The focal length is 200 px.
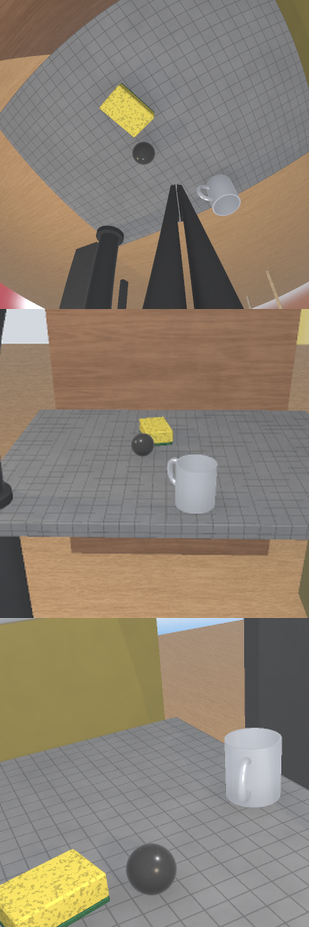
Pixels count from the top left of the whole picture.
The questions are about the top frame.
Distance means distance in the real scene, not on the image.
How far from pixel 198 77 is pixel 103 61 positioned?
19.5cm

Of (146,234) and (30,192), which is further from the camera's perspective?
(30,192)

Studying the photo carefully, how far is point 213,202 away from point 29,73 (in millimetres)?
1187

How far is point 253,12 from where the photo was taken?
1.005ft

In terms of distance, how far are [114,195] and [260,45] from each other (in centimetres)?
51.2

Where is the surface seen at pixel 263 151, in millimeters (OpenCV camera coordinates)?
(280, -7, 462)

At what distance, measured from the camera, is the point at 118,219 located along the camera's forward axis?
0.57 meters

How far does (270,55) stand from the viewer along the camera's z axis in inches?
13.74

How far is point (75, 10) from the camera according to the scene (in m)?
0.61

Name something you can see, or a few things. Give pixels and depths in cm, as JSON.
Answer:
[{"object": "mug", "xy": [218, 191], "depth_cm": 44.6}, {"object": "sponge", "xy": [127, 110], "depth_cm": 38.1}, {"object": "ball", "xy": [143, 153], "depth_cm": 41.1}]

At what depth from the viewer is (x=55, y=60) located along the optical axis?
1.181ft

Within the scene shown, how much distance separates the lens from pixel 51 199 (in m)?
1.42

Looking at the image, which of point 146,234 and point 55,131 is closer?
point 55,131

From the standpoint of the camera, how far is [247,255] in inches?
71.17

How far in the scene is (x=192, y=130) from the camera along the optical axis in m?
0.44

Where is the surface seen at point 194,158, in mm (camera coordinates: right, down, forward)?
(96, 10, 472)

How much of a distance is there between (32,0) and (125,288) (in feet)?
8.23
